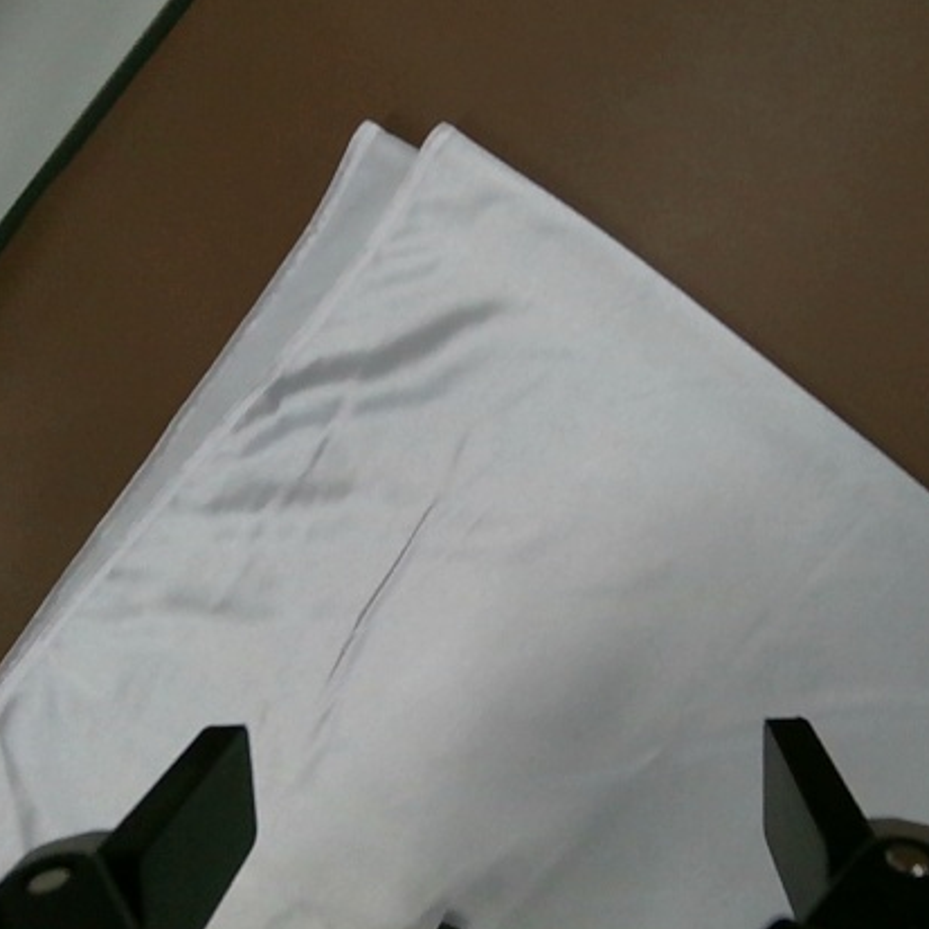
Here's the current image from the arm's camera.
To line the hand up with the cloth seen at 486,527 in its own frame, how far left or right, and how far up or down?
Left: 3.7 cm, down: 5.1 cm
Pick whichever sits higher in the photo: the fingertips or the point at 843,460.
The point at 843,460
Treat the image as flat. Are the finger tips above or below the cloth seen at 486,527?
Below
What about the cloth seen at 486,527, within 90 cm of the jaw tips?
Yes
